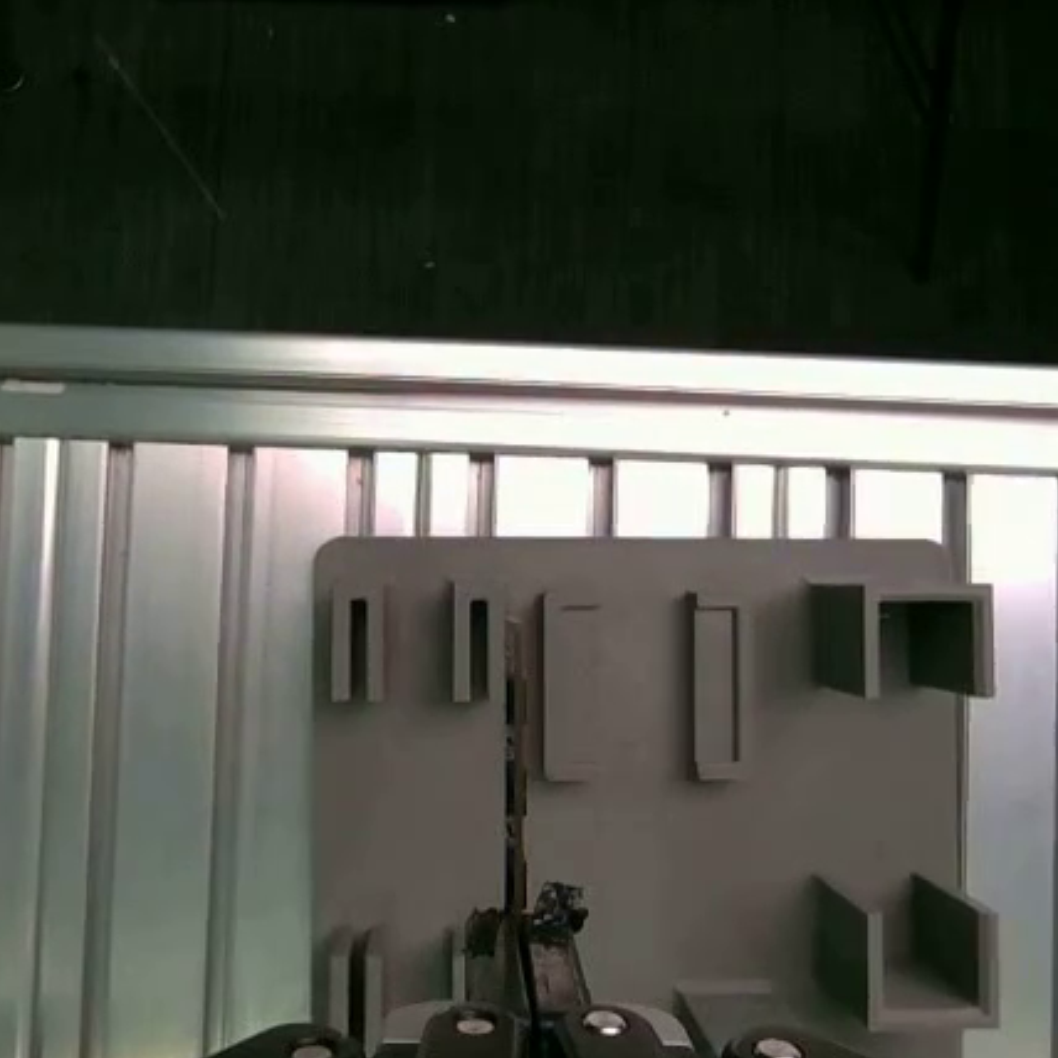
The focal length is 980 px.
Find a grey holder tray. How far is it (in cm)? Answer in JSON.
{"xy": [742, 703], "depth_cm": 30.2}
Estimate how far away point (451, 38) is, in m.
1.136
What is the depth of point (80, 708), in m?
0.315
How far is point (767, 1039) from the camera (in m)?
0.106
